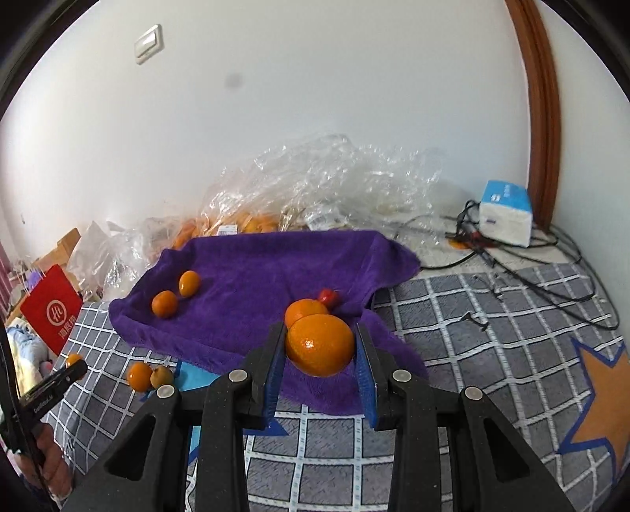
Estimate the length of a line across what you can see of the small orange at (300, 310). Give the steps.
True span ~ 3.5 cm
Endpoints: (284, 318), (320, 303)
Span in the image = sqrt((320 - 284)**2 + (318 - 303)**2) = 39 px
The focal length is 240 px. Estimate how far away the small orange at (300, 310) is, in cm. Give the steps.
Depth = focal length * true span / span in the image = 240 * 3.5 / 39 = 21.5 cm
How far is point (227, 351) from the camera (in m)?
0.23
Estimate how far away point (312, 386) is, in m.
0.16
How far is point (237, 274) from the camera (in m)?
0.34
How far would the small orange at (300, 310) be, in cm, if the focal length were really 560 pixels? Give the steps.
Depth = focal length * true span / span in the image = 560 * 3.5 / 39 = 50.3 cm
